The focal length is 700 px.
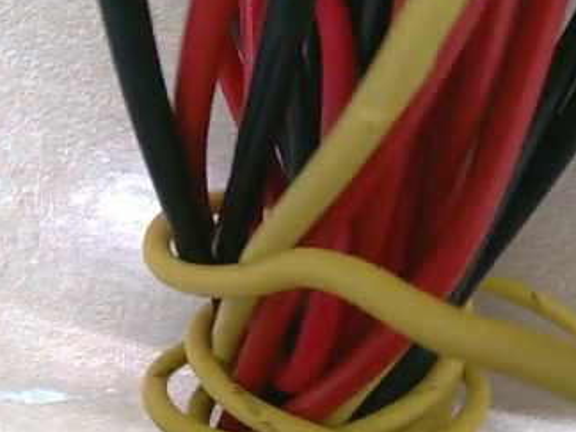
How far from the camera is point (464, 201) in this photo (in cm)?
6.7

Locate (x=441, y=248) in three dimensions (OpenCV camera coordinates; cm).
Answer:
(1.5, 0.3, 6.8)

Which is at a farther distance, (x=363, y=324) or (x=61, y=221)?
(x=61, y=221)

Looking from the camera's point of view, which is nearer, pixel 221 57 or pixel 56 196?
pixel 221 57

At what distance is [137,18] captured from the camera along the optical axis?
0.06 meters

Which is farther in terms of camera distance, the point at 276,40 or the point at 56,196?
the point at 56,196

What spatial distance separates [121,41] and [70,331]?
0.07 metres

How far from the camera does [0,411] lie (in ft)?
0.42

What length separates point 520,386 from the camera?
101 mm

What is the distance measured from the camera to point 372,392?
0.244 feet

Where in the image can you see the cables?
(324, 162)

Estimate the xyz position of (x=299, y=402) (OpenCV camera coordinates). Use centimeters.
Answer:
(0.1, 2.0, 7.4)

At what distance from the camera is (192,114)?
70 mm

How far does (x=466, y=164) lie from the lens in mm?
67

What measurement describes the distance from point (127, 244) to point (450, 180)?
0.190 feet

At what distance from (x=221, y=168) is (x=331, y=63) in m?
0.03

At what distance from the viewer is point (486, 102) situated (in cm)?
6.4
